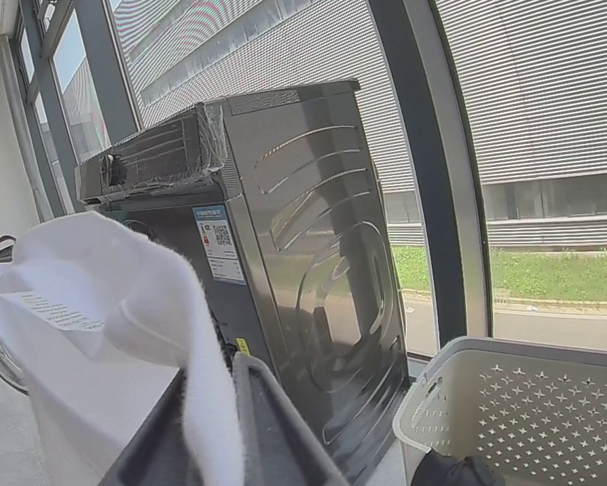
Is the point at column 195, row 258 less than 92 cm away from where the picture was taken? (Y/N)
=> Y
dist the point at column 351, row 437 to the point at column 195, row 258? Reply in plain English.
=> 48.1 cm or so.
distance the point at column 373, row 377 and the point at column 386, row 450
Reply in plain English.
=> About 27.4 cm, straight-line.
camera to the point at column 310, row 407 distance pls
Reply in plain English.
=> Approximately 57.6 cm.
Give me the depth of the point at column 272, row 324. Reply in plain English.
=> About 49.7 cm.
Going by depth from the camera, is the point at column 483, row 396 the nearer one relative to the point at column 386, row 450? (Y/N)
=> Y
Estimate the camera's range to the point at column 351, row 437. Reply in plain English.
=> About 69.0 cm.
